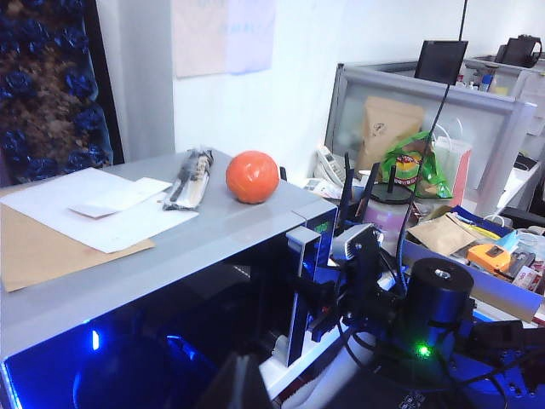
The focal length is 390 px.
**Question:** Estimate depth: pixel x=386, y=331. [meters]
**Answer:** 0.442 m

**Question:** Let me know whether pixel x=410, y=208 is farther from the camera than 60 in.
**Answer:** no

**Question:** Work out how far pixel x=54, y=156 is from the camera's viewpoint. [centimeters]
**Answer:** 69.5 cm

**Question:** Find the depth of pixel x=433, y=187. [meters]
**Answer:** 1.091 m

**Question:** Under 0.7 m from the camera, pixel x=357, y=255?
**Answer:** yes

